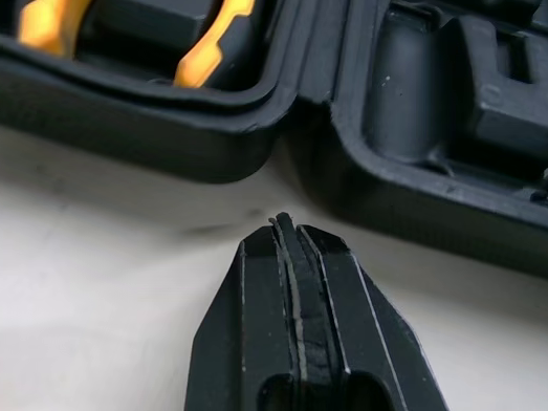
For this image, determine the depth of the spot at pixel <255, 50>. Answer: Looks like 3.9 in.
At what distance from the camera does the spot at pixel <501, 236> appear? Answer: Roughly 3.6 in from the viewpoint.
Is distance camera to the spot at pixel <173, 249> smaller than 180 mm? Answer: Yes
